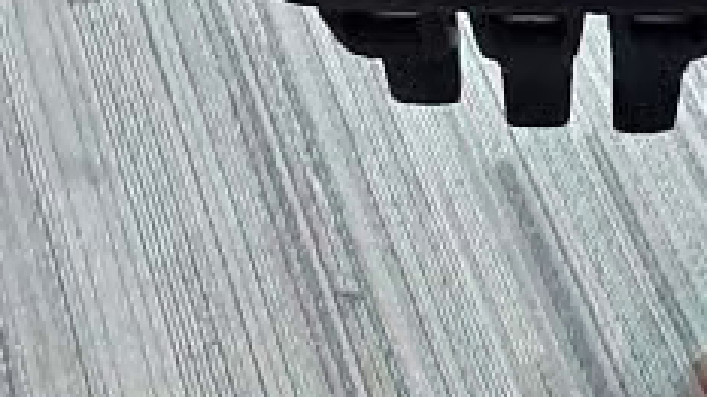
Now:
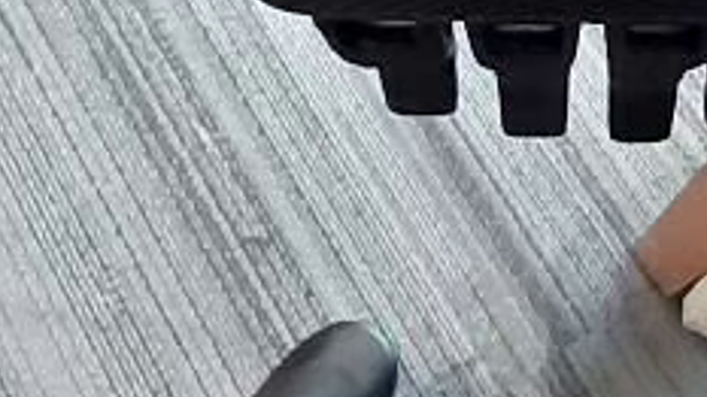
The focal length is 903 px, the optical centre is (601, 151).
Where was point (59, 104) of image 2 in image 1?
[189, 135]
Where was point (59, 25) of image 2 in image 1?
[202, 62]
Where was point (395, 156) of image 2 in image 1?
[492, 236]
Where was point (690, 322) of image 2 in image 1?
out of view
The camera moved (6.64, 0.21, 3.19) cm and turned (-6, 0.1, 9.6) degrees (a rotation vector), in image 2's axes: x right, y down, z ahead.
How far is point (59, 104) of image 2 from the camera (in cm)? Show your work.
Match in image 1: (189, 135)
Lens distortion: small
With the camera's turn undone = (189, 135) rotated by (6, -0.1, -9.6) degrees = (181, 110)
Parallax in x = 181 − 59 = 122 px
Pixels from centre = 181 − 601 = -420 px
Depth = (focal length × move right − pixels from centre × move ahead) ÷ parallax = (903 × 6.64 − (-420) × 3.19) ÷ 122 = (5995.92 − (-1339.8)) ÷ 122 = 7335.72 ÷ 122 = 60.1 cm
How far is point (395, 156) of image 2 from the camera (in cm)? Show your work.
Match in image 1: (492, 236)
Lens distortion: small
With the camera's turn undone = (492, 236) rotated by (6, -0.1, -9.6) degrees = (499, 159)
Parallax in x = 499 − 395 = 104 px
Pixels from centre = 499 − 601 = -102 px
Depth = (focal length × move right − pixels from centre × move ahead) ÷ parallax = (903 × 6.64 − (-102) × 3.19) ÷ 104 = (5995.92 − (-325.38)) ÷ 104 = 6321.3 ÷ 104 = 60.8 cm
